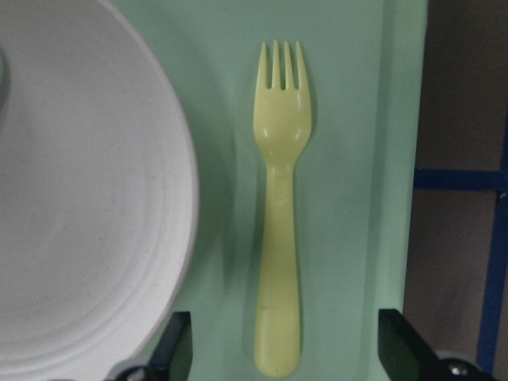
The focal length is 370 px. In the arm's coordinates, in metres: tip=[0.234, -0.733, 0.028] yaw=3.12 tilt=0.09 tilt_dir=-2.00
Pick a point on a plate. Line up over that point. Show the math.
Plate: at (99, 174)
Spot straight below the gripper: (280, 313)
Gap right in the image ≈ -0.081 m
Gap up in the image ≈ 0.067 m
Image right, in the arm's axes = (cos(yaw), sin(yaw)) = (cos(3.12), sin(3.12)) = (-1.000, 0.022)
Image up, in the arm's axes = (-sin(yaw), cos(yaw)) = (-0.022, -1.000)
Move = gap right × image right + gap up × image up = -0.081 × (-1.000, 0.022) + 0.067 × (-0.022, -1.000) = (0.080, -0.069) m
Goal = tip + move = (0.234, -0.733) + (0.080, -0.069) = (0.314, -0.802) m
Length of the move = √(0.080² + (-0.069)²) = 0.106 m
Lined up to begin with (within 0.02 m)? 0.106 ≥ 0.02, so no
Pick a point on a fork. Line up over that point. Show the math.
Fork: at (282, 119)
Spot straight below the gripper: (280, 313)
Gap right in the image ≈ 0.002 m
Gap up in the image ≈ 0.091 m
Image right, in the arm's axes = (cos(yaw), sin(yaw)) = (cos(3.12), sin(3.12)) = (-1.000, 0.022)
Image up, in the arm's axes = (-sin(yaw), cos(yaw)) = (-0.022, -1.000)
Move = gap right × image right + gap up × image up = 0.002 × (-1.000, 0.022) + 0.091 × (-0.022, -1.000) = (-0.004, -0.091) m
Goal = tip + move = (0.234, -0.733) + (-0.004, -0.091) = (0.230, -0.824) m
Length of the move = √((-0.004)² + (-0.091)²) = 0.091 m
Lined up to begin with (within 0.02 m)? 0.091 ≥ 0.02, so no
